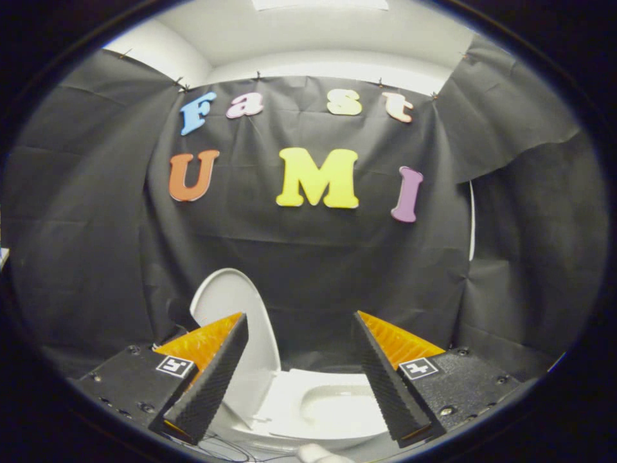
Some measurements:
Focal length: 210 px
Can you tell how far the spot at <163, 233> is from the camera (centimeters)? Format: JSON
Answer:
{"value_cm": 100.7}
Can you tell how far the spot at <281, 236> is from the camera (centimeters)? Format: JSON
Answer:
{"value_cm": 103.2}
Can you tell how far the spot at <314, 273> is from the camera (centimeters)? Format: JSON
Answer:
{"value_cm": 103.1}
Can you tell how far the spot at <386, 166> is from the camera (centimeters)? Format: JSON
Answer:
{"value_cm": 98.8}
